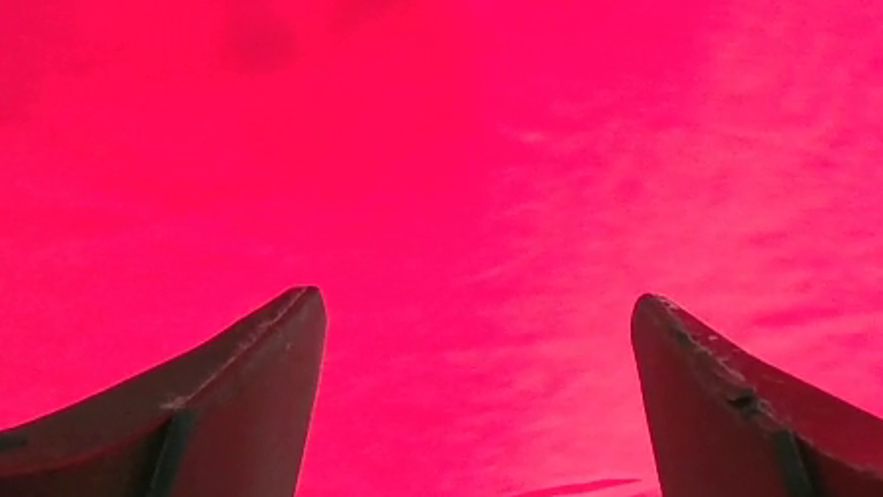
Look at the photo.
Prompt: What is the depth gap between the gripper fingertips and the red cloth near (491, 38), along the approach direction only?
Response: Approx. 8.7 centimetres

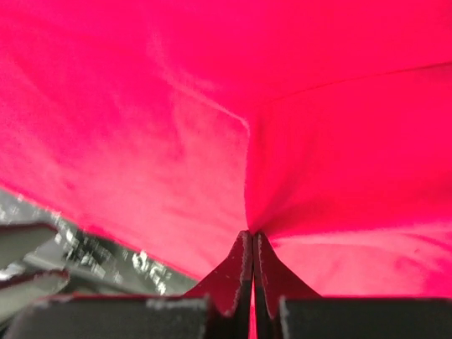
Prompt: What is the depth gap between the gripper fingertips and the red cloth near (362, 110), along the approach direction only?
Response: Approx. 5.0 centimetres

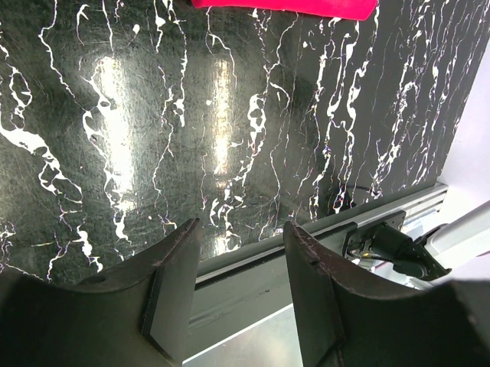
Prompt: What is the depth gap between the gripper fingertips and the red cloth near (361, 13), along the approach direction only?
Response: Approx. 30.4 centimetres

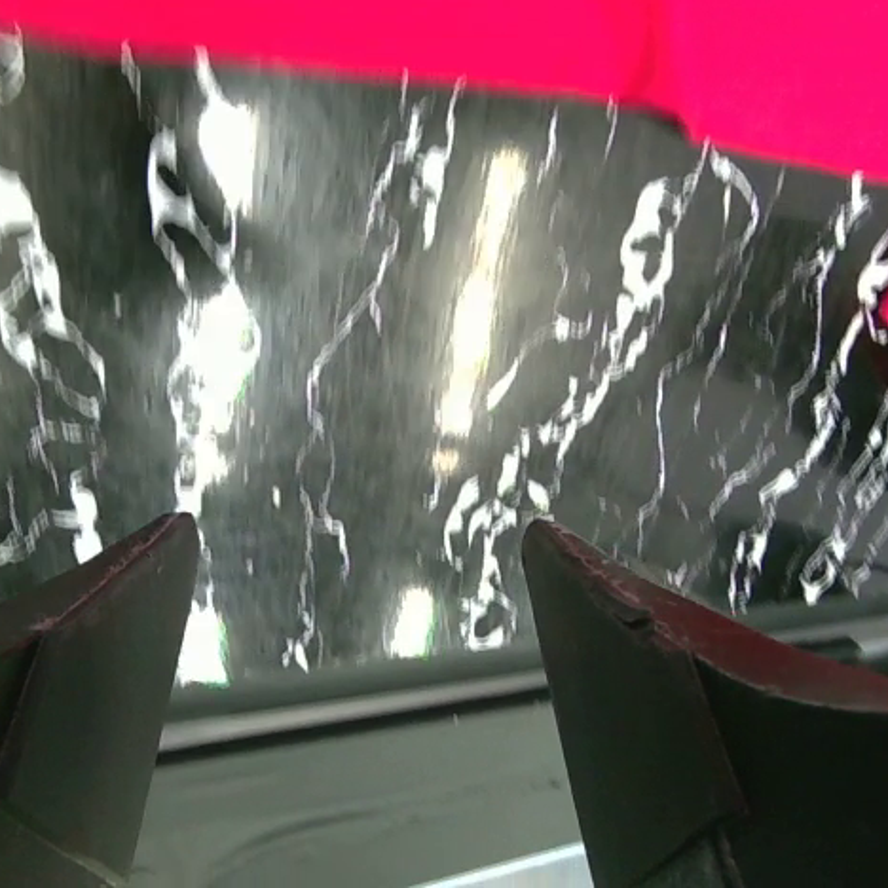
Prompt: What is the depth gap between the gripper fingertips and the red cloth near (832, 73), along the approach direction only?
Response: Approx. 18.6 centimetres

